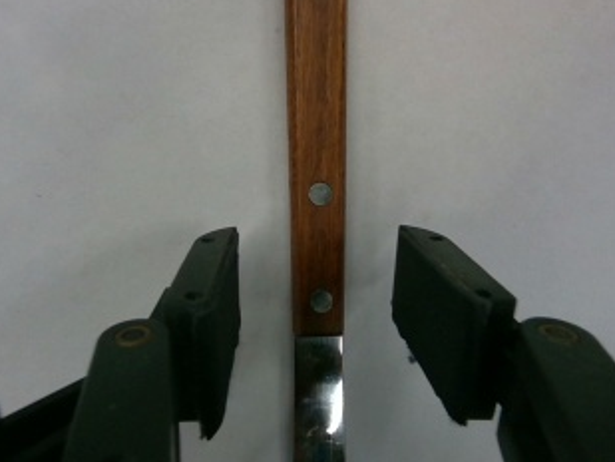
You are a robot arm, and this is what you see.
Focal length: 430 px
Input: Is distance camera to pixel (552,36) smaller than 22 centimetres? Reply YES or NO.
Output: YES
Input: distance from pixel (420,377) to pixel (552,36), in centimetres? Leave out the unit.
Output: 10.4
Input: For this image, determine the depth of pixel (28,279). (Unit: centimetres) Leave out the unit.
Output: 11.2
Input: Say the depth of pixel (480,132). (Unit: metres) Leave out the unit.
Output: 0.125
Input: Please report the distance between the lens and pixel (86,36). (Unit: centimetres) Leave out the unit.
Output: 11.3
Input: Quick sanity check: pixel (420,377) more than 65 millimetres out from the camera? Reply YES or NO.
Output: YES
